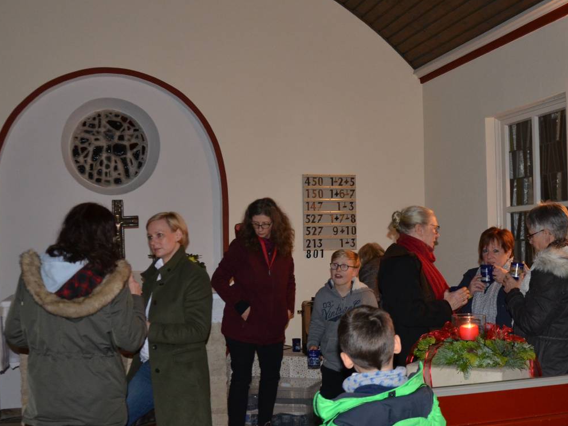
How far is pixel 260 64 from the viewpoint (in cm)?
695

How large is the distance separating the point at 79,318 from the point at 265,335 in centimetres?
202

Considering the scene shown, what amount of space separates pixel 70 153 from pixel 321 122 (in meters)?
2.40

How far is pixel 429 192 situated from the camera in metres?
7.16

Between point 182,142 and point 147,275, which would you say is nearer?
point 147,275

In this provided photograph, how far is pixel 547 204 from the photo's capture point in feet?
11.5

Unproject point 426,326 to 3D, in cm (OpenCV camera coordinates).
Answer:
(75, 60, 371)

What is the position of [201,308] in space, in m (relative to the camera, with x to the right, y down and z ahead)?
(-0.37, 0.44, 3.23)

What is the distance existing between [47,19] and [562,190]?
4.64m

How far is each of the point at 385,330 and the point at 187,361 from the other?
1322 mm

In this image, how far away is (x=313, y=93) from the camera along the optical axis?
23.2 feet

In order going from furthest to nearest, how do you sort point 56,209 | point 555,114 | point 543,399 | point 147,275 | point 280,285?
point 56,209 → point 555,114 → point 280,285 → point 147,275 → point 543,399

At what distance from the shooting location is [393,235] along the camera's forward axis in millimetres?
6539

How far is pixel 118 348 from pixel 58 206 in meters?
3.98

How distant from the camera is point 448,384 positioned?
337 cm

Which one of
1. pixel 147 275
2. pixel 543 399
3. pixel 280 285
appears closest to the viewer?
pixel 543 399

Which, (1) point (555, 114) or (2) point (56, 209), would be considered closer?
(1) point (555, 114)

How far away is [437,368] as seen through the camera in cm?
335

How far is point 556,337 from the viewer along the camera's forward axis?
3.30m

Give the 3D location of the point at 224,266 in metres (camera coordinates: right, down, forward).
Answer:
(-0.39, 0.35, 4.66)

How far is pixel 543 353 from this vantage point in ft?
10.9

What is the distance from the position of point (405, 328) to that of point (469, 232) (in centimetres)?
286

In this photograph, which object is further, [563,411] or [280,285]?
[280,285]
